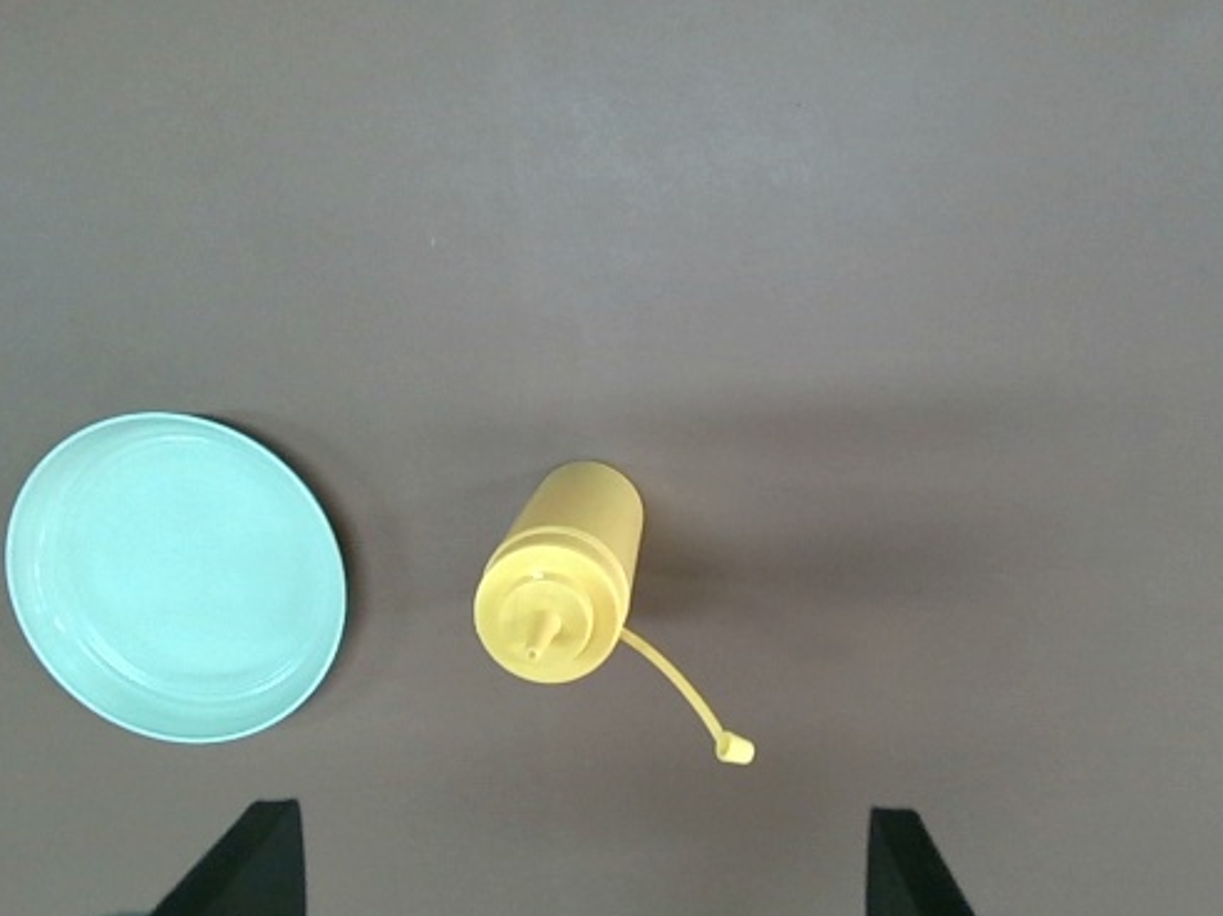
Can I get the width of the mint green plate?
19.8 cm
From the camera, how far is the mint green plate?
56.5 cm
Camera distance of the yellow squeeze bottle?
39.0 cm
